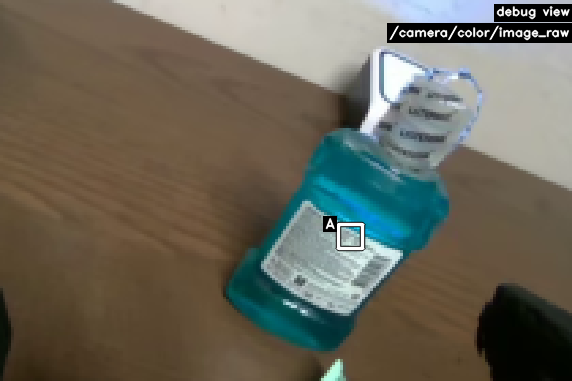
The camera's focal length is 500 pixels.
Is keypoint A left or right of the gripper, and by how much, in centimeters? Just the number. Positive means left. -5.5
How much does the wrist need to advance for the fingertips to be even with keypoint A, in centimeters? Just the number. 13.2
